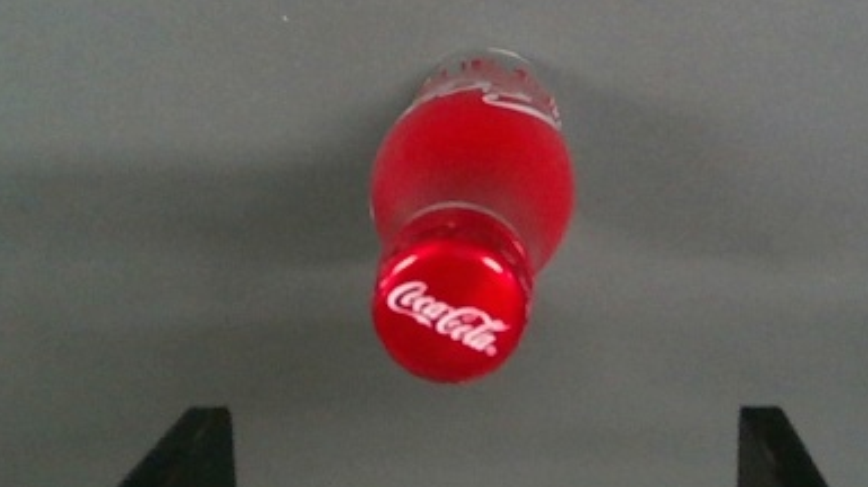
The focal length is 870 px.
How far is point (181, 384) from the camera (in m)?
0.34
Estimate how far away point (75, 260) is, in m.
0.33
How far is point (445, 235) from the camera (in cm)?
14.4
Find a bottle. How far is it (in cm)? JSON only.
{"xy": [472, 190], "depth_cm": 17.3}
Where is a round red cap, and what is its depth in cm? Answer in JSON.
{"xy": [454, 282], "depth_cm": 14.1}
